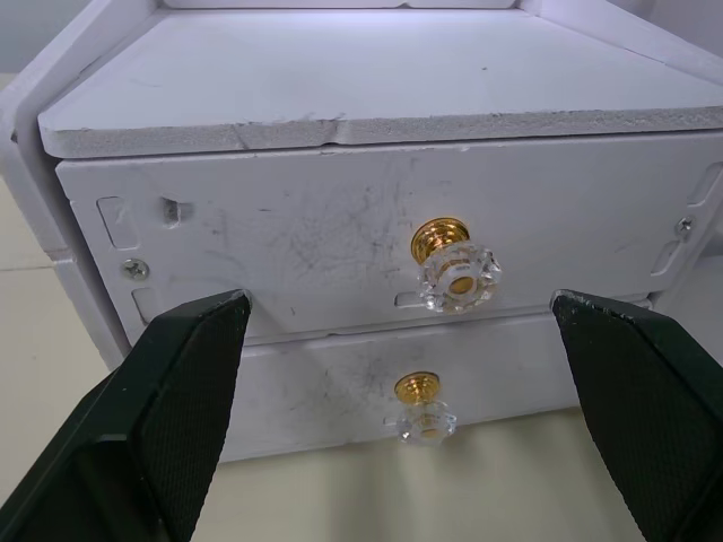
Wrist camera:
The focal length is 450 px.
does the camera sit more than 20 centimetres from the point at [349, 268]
no
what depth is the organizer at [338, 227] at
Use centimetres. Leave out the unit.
9.3
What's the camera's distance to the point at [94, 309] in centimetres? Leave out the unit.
9.9
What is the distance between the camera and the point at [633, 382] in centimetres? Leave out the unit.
7.2
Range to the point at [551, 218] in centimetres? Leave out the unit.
10.1
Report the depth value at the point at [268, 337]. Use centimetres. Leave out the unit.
10.7
